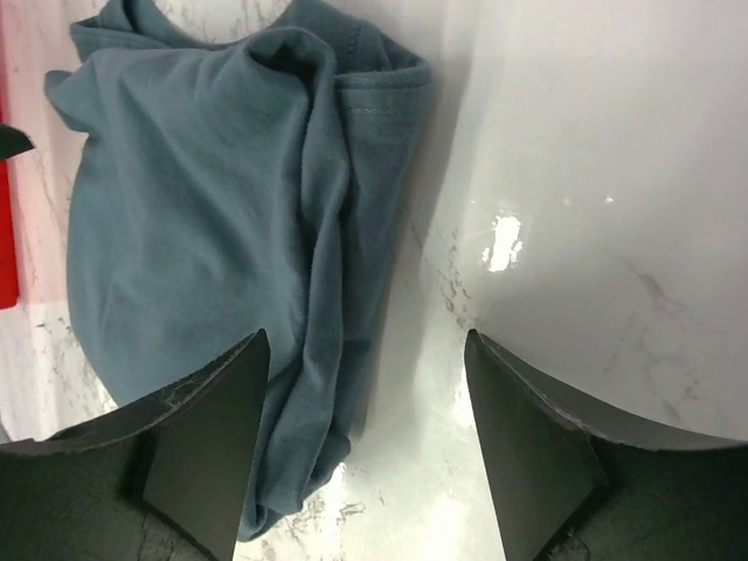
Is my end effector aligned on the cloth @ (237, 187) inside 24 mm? Nope
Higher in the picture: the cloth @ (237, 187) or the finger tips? The cloth @ (237, 187)
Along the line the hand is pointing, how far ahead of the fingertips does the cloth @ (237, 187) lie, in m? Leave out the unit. 0.049
